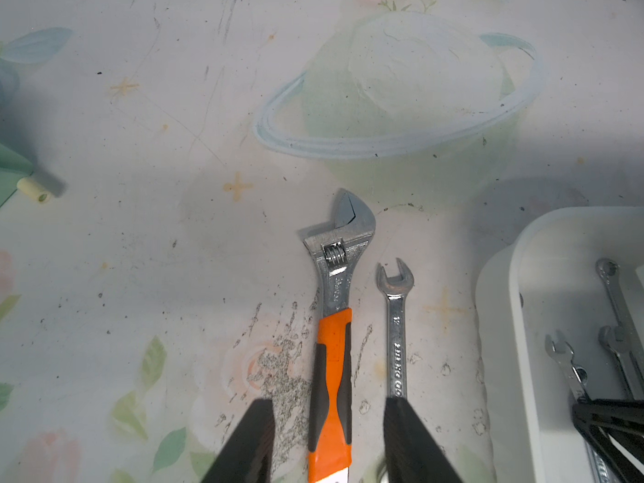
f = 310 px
### In this image, how far are the gripper's fingertips from the wrench at <395, 285>?
Around 5.7 inches to the wrench at <395, 285>.

